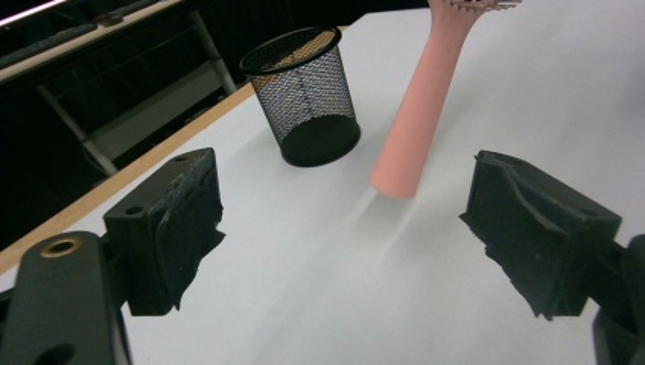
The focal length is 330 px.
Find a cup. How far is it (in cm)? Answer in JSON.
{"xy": [292, 67], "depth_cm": 25.3}
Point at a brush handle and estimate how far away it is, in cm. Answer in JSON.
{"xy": [394, 178], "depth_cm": 20.5}
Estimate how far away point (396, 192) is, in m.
0.206
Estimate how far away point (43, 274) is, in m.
0.059
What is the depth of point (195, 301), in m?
0.231
